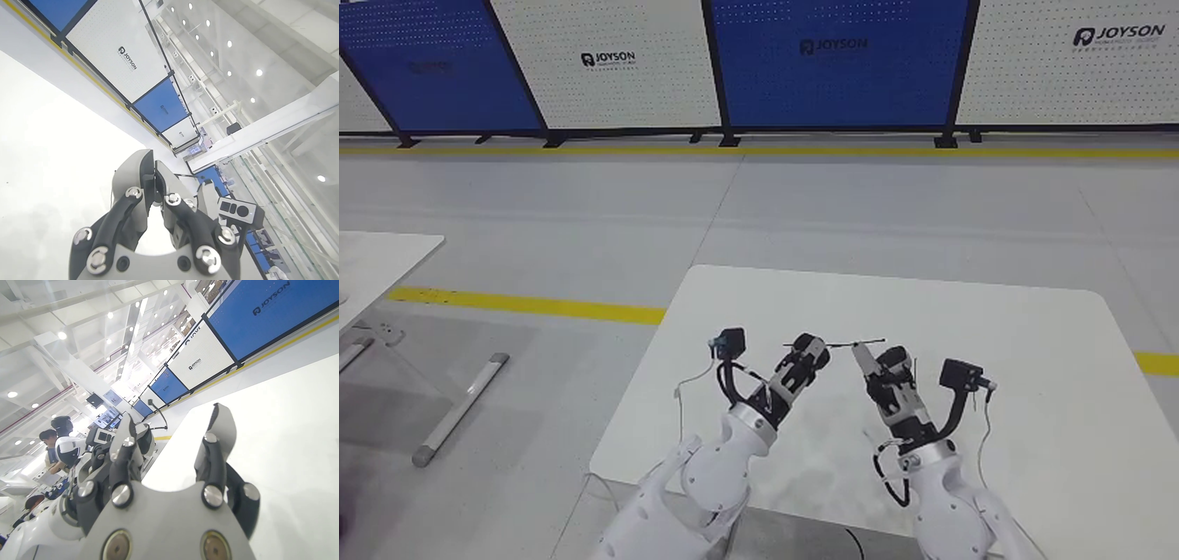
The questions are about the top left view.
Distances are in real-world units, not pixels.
Q1. Quick check: how far is pixel (287, 60) from pixel (287, 259)?
A1. Pixel (287, 60) and pixel (287, 259) sit about 18.0 feet from each other.

Q2. Quick check: how far is pixel (263, 100) from pixel (237, 40)?
A2. Pixel (263, 100) and pixel (237, 40) sit about 6.2 feet from each other.

Q3. Quick check: how far is pixel (225, 76) from pixel (44, 52)?
A3. Pixel (225, 76) and pixel (44, 52) sit about 18.8 feet from each other.

Q4. Depth reading at pixel (237, 40)?
A4. The picture puts pixel (237, 40) at a depth of 15.9 feet.

Q5. Say whether pixel (44, 52) is located less than 11 feet from the camera that shot this. Write 1 for yes and 0 for no.
A5. 1

